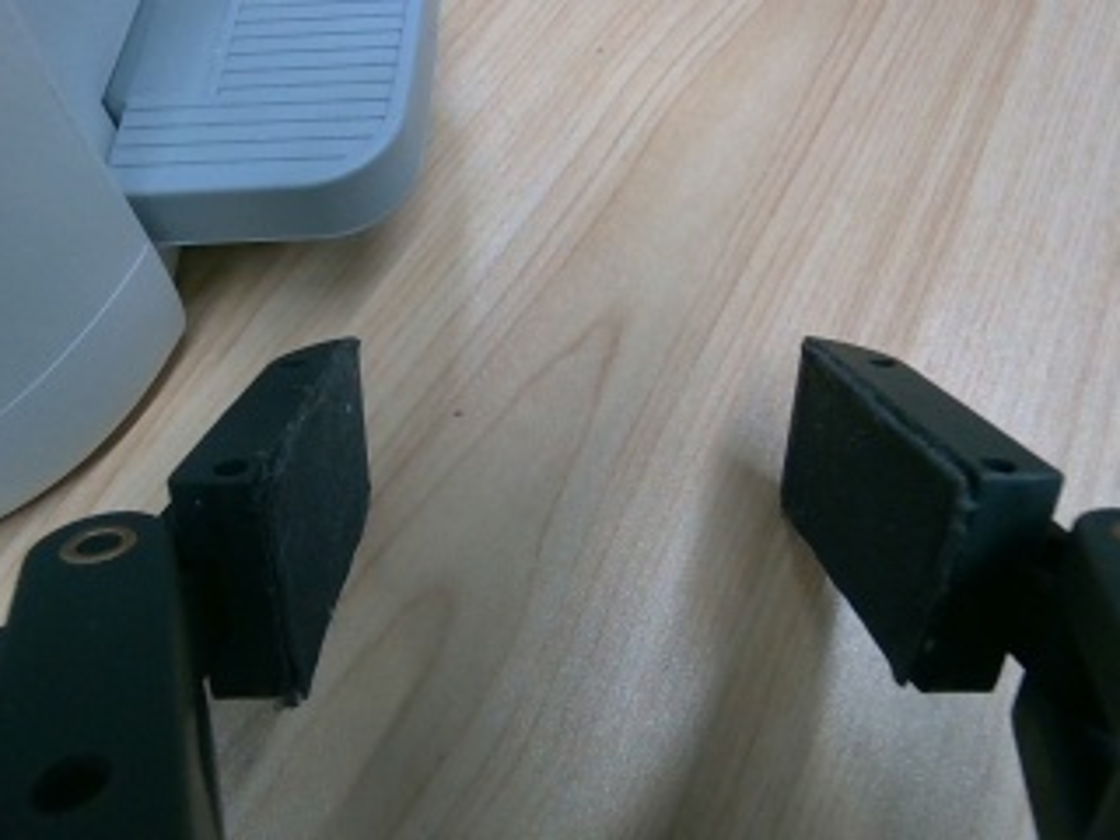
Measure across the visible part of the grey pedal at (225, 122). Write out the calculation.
Actual span ≈ 4.1 cm
Edge pixels: (113, 122), (425, 122)
Apparent span = 425 − 113 = 312 px
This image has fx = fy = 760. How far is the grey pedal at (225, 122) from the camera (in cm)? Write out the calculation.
Depth = focal length × actual span ÷ apparent span = 760 × 4.1 ÷ 312 = 10.0 cm
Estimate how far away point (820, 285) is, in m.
0.123
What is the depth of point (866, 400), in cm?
7.8
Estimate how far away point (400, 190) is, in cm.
10.0
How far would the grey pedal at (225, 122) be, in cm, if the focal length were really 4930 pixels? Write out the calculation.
Depth = focal length × actual span ÷ apparent span = 4930 × 4.1 ÷ 312 = 64.8 cm
